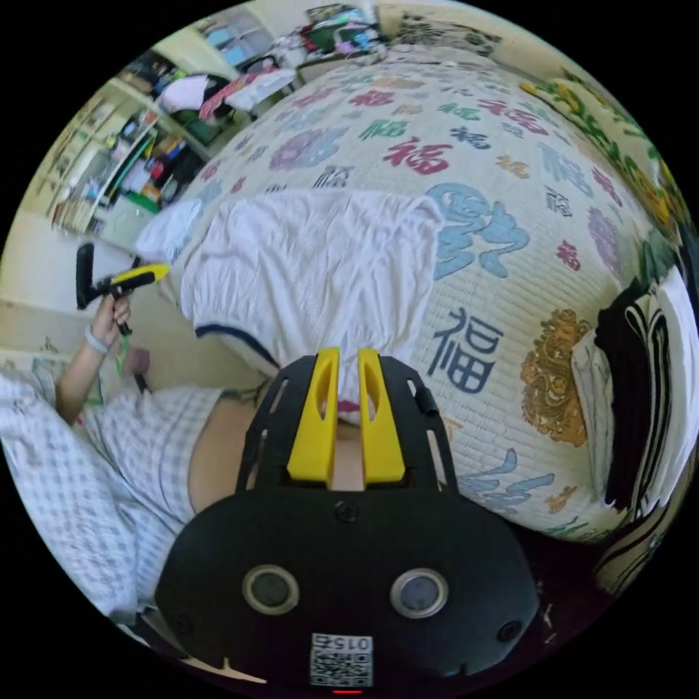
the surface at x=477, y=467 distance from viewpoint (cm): 21.5
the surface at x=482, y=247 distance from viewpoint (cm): 22.3
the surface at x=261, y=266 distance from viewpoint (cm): 31.6
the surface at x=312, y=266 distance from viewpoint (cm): 28.7
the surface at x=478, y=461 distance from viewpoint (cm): 21.4
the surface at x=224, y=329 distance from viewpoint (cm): 33.7
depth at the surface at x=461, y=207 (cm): 23.2
